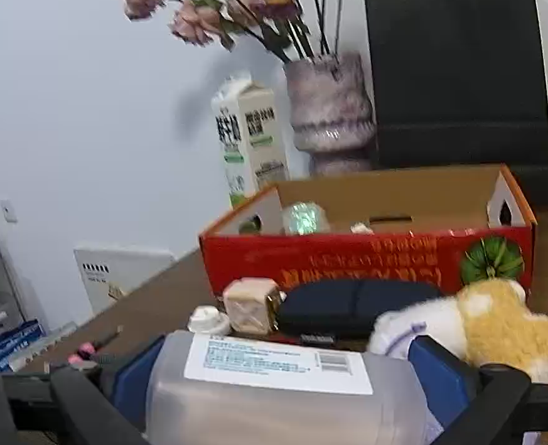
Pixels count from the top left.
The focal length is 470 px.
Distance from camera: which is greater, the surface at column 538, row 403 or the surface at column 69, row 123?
surface at column 69, row 123

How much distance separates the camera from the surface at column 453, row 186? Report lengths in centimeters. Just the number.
58.2

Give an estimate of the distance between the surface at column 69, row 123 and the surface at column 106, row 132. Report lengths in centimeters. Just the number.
15.8

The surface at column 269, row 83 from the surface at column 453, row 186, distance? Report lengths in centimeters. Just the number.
42.5

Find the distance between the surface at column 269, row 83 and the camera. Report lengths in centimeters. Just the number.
85.5

